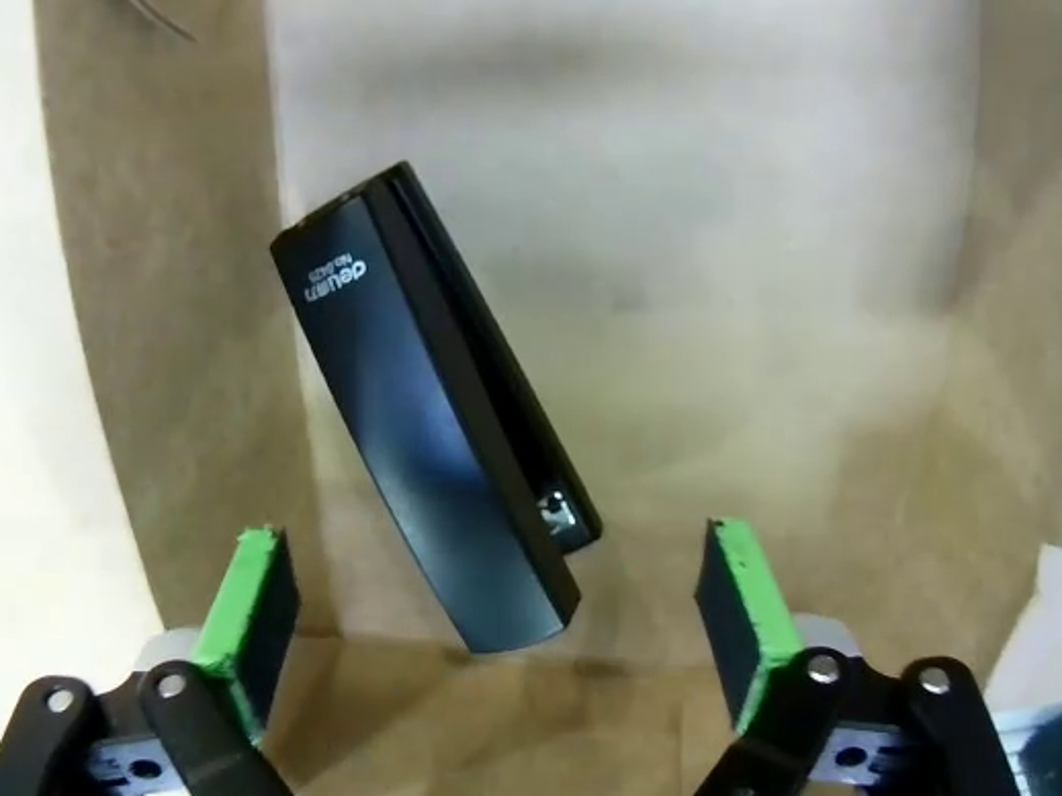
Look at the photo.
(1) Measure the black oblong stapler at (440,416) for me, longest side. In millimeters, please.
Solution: About 115 millimetres
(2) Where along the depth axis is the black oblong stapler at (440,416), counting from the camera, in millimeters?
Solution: About 166 millimetres
